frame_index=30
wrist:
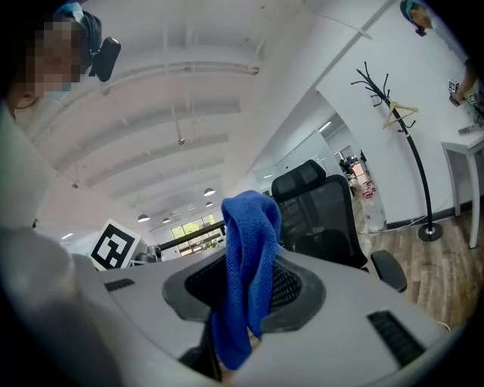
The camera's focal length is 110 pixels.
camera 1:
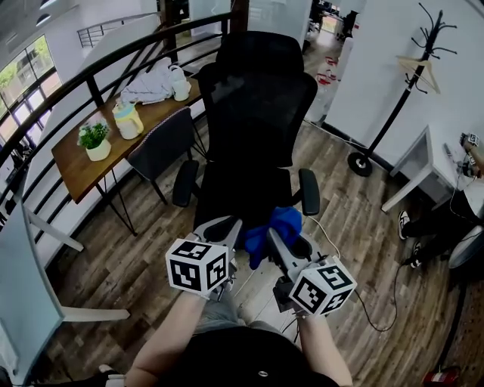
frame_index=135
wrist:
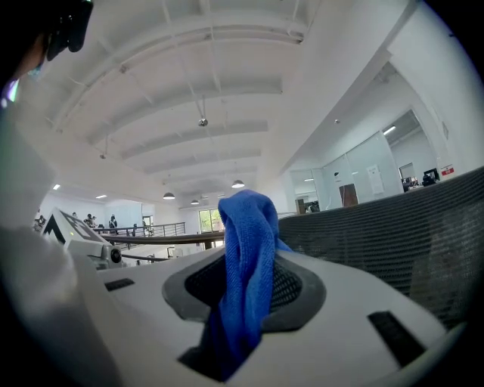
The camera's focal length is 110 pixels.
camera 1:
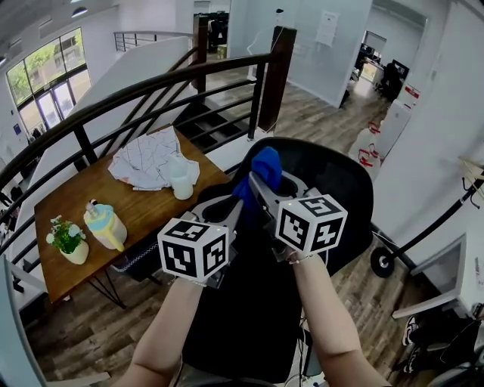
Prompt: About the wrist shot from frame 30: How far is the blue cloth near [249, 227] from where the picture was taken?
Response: 0.07 meters

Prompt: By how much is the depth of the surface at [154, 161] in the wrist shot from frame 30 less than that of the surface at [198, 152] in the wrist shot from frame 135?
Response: 0.79 meters

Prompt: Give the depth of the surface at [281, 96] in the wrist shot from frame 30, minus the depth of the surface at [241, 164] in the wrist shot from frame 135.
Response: -3.40 meters

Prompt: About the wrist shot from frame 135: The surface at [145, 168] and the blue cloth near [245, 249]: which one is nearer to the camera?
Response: the blue cloth near [245, 249]

